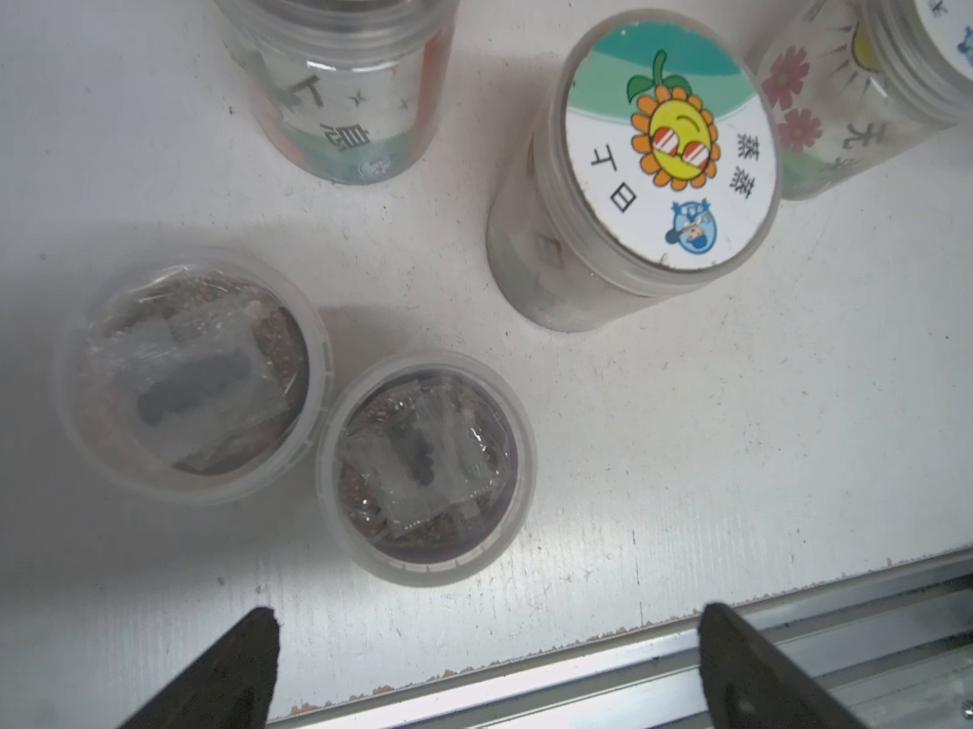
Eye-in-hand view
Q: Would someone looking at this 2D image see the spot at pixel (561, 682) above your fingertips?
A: no
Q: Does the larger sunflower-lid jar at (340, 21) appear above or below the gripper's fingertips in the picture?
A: above
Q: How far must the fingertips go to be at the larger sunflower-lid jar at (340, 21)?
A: around 140mm
